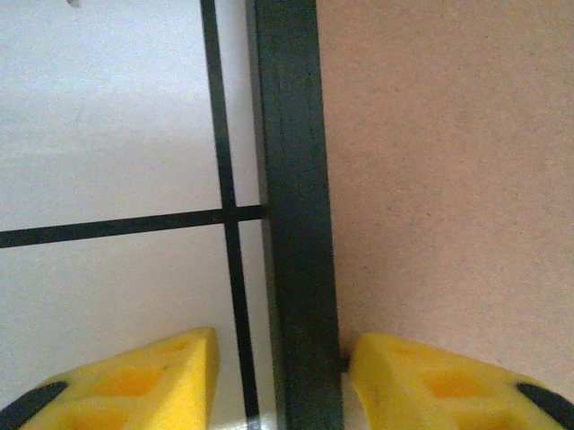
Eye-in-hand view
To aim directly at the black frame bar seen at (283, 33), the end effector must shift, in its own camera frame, up.
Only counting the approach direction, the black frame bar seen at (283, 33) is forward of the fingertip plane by 1 inch.
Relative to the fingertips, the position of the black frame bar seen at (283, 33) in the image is higher.
